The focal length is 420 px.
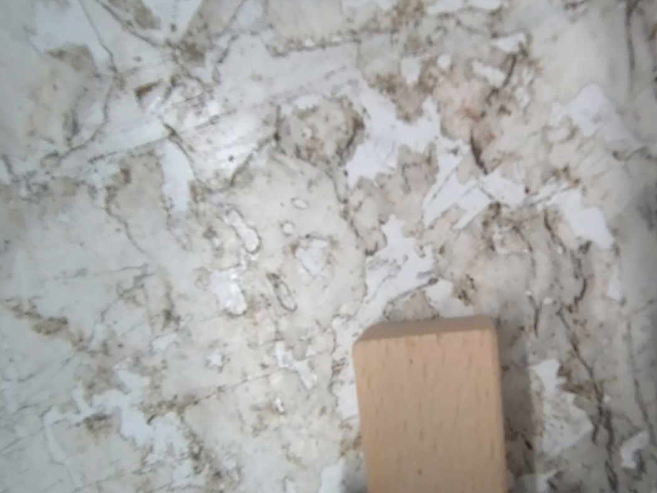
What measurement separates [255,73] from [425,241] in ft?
0.166

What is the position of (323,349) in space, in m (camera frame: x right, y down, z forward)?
(0.000, 0.023, 0.099)

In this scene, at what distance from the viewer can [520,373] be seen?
0.286 feet

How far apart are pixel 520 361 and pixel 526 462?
0.023 metres

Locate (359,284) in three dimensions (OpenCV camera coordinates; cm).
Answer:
(0.8, 0.8, 9.7)

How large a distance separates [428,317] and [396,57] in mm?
53

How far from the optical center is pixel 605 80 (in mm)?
81

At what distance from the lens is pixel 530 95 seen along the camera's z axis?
0.280ft

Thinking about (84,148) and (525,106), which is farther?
(84,148)

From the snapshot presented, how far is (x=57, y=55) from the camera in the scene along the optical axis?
0.373 feet

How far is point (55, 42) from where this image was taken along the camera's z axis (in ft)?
0.373

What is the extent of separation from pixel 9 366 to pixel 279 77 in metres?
0.093

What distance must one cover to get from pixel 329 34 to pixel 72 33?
0.187ft

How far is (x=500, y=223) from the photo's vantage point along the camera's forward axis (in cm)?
8.8

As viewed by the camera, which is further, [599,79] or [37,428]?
[37,428]

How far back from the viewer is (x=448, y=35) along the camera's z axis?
0.090 metres

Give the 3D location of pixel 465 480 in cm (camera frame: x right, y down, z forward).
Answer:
(2.7, 4.4, 7.7)

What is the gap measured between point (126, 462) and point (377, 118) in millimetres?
99

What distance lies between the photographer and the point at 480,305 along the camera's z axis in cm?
8.9

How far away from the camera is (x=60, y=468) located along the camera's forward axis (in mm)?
119
